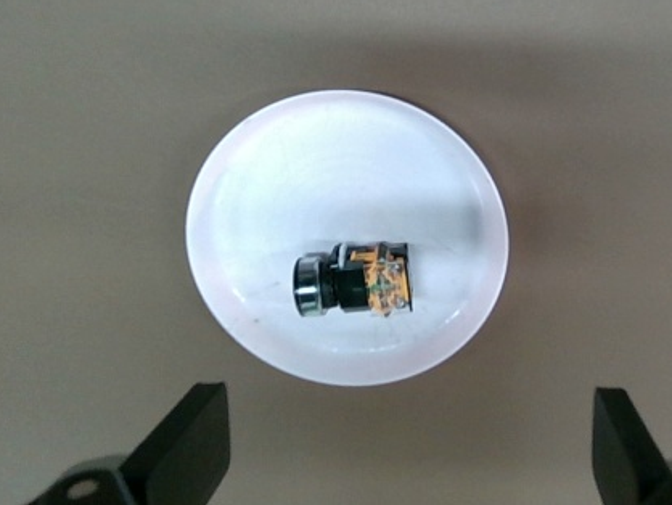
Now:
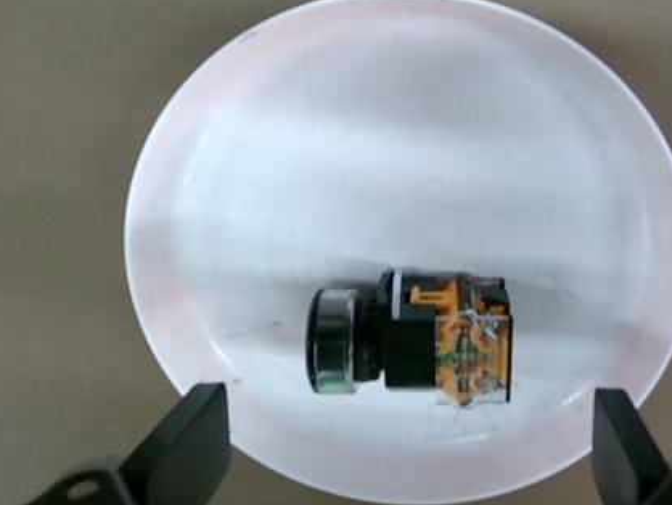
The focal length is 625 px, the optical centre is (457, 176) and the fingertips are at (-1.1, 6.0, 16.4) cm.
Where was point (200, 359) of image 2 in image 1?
[234, 307]
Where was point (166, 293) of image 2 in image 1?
[211, 269]
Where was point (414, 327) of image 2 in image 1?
[352, 273]
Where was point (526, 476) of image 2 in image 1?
[431, 361]
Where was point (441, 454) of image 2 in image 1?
[379, 349]
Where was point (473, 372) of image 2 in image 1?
[389, 295]
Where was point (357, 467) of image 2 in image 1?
[331, 363]
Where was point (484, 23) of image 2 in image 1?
[378, 104]
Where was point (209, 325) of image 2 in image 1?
[237, 287]
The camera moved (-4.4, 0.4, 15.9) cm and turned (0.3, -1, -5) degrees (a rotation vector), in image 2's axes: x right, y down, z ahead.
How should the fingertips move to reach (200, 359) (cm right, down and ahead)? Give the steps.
In image 1: (234, 307)
Lens distortion: small
With the camera's turn undone = (234, 307) rotated by (-0.3, 1, 5) degrees = (235, 290)
Disparity in y = 290 - 359 = -69 px
Pixels from centre = 290 - 176 = 114 px
Depth = (focal length × move down - pixels from centre × move ahead) / disparity = (625 × 0.4 - 114 × 15.9) / (-69) = (250 - 1812.6) / (-69) = -1562.6 / (-69) = 22.6 cm
Right of the camera = (x - centre x) × depth / focal length = (200 - 457) × 22.6 / 625 = -9.3 cm
Down from the camera = (y - centre y) × depth / focal length = (359 - 176) × 22.6 / 625 = 6.6 cm
Offset = (right, down, depth) - fingertips = (-9.3, 6.6, 22.6) - (-1.1, 6.0, 16.4) = (-8.2, 0.6, 6.2) cm
Would closing now pinch that exact spot? no
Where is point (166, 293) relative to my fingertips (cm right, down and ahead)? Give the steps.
In image 1: (211, 269)
Lens distortion: small
With the camera's turn undone = (211, 269) rotated by (-0.3, 1, 5) degrees = (216, 251)
Disparity in x = 216 - 166 = 50 px
Pixels from centre = 216 - 457 = -241 px
Depth = (focal length × move right - pixels from centre × move ahead) / disparity = (625 × (-4.4) - (-241) × 15.9) / 50 = (-2750 - (-3831.9)) / 50 = 1081.9 / 50 = 21.6 cm
Right of the camera = (x - centre x) × depth / focal length = (166 - 457) × 21.6 / 625 = -10.1 cm
Down from the camera = (y - centre y) × depth / focal length = (293 - 176) × 21.6 / 625 = 4.0 cm
Offset = (right, down, depth) - fingertips = (-10.1, 4.0, 21.6) - (-1.1, 6.0, 16.4) = (-9.0, -2.0, 5.2) cm
Would closing now pinch that exact spot? no
